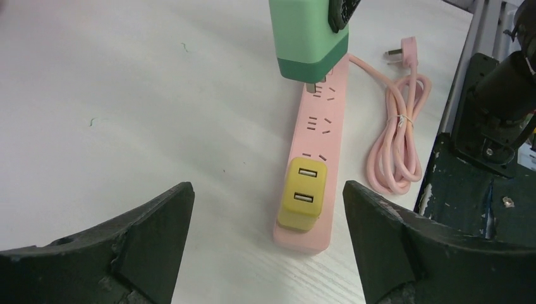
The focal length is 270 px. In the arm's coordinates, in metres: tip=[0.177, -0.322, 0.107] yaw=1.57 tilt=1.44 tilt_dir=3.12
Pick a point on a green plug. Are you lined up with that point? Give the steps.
Green plug: pixel (311, 47)
Spot straight below the gripper: (256, 234)
Error right in the image ≈ 0.014 m
Error up in the image ≈ 0.048 m
Image right, in the arm's axes = (cos(yaw), sin(yaw)) = (cos(1.57), sin(1.57)) = (0.001, 1.000)
Image up, in the arm's axes = (-sin(yaw), cos(yaw)) = (-1.000, 0.001)
Move = error right × image right + error up × image up = 0.014 × (0.001, 1.000) + 0.048 × (-1.000, 0.001) = (-0.048, 0.014) m
Target = tip + move = (0.177, -0.322) + (-0.048, 0.014) = (0.129, -0.308) m
Distance to move = √((-0.048)² + 0.014²) = 0.050 m
Lined up (within 0.02 m)? 0.050 ≥ 0.02, so no
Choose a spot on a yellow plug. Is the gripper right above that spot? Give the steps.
Yellow plug: pixel (300, 209)
Spot straight below the gripper: (256, 234)
Error right in the image ≈ 0.022 m
Error up in the image ≈ -0.003 m
Image right, in the arm's axes = (cos(yaw), sin(yaw)) = (cos(1.57), sin(1.57)) = (0.001, 1.000)
Image up, in the arm's axes = (-sin(yaw), cos(yaw)) = (-1.000, 0.001)
Move = error right × image right + error up × image up = 0.022 × (0.001, 1.000) + (-0.003) × (-1.000, 0.001) = (0.003, 0.022) m
Target = tip + move = (0.177, -0.322) + (0.003, 0.022) = (0.180, -0.300) m
Distance to move = √(0.003² + 0.022²) = 0.022 m
Lined up (within 0.02 m)? 0.022 ≥ 0.02, so no
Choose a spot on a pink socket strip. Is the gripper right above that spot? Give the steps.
Pink socket strip: pixel (317, 139)
Spot straight below the gripper: (256, 234)
Error right in the image ≈ 0.052 m
Error up in the image ≈ 0.079 m
Image right, in the arm's axes = (cos(yaw), sin(yaw)) = (cos(1.57), sin(1.57)) = (0.001, 1.000)
Image up, in the arm's axes = (-sin(yaw), cos(yaw)) = (-1.000, 0.001)
Move = error right × image right + error up × image up = 0.052 × (0.001, 1.000) + 0.079 × (-1.000, 0.001) = (-0.079, 0.052) m
Target = tip + move = (0.177, -0.322) + (-0.079, 0.052) = (0.098, -0.270) m
Distance to move = √((-0.079)² + 0.052²) = 0.095 m
Lined up (within 0.02 m)? 0.095 ≥ 0.02, so no
